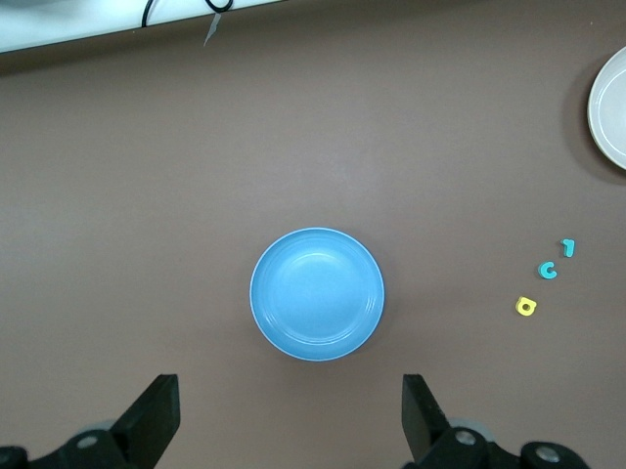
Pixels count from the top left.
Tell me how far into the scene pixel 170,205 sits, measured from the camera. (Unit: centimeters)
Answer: The camera is 58.7 cm from pixel 170,205.
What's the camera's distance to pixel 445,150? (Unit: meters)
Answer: That's 0.565 m.
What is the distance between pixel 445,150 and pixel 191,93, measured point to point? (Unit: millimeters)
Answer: It comes to 398 mm.
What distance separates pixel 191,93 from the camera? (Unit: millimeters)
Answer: About 582 mm from the camera.
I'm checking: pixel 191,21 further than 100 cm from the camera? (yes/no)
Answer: no
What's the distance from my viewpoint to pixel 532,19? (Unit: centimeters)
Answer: It's 55.5 cm away.
